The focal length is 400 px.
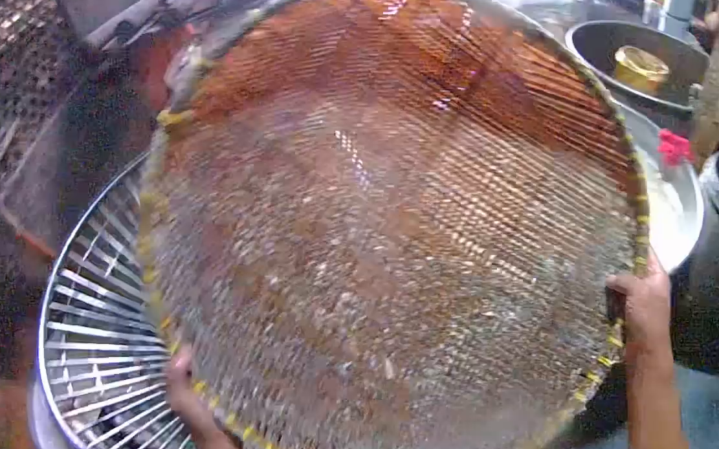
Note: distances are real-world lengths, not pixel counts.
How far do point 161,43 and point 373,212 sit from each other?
1801 millimetres

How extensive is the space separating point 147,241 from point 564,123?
0.482 m

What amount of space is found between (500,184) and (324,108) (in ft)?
0.758

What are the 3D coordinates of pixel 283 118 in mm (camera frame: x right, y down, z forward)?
(-93, -125, 461)

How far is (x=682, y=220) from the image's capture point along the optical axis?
81.5 cm

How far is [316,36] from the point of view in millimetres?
438

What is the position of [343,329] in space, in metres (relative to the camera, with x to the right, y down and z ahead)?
(-0.019, 0.118, 0.444)

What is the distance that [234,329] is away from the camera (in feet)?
1.342

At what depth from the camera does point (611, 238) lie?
391 millimetres

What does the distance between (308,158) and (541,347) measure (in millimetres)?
349

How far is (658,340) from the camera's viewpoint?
0.952ft

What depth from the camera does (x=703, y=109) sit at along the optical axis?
870 millimetres

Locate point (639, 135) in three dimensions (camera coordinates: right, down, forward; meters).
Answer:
(0.824, -0.291, 0.968)

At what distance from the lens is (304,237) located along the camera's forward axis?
0.462 metres

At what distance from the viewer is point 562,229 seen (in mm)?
422

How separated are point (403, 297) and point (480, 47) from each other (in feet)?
1.019

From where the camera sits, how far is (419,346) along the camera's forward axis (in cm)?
43.8

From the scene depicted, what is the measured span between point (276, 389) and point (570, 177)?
41.4 centimetres
